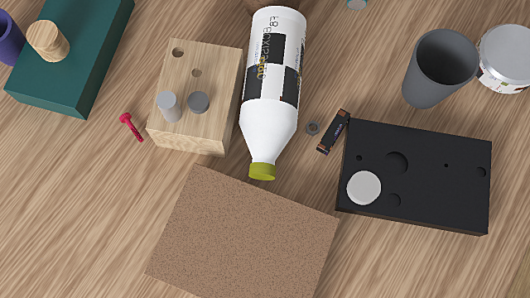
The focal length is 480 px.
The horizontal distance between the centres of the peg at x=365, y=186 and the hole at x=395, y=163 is 51 millimeters.
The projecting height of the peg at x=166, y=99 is 40 millimeters.
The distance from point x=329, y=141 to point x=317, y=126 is 25 millimeters.
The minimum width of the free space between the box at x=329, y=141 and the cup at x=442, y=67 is 73 millimeters.
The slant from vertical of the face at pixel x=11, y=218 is 90°.
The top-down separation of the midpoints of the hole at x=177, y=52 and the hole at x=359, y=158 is 239 millimeters.
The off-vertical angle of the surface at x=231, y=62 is 90°.
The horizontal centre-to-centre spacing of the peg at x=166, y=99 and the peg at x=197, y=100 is 31 millimeters.
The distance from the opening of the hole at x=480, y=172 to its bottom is 4 millimeters.
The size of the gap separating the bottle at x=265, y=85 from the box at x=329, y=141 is 32 millimeters.
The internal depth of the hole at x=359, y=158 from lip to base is 7 millimeters.
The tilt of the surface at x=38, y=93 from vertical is 89°.
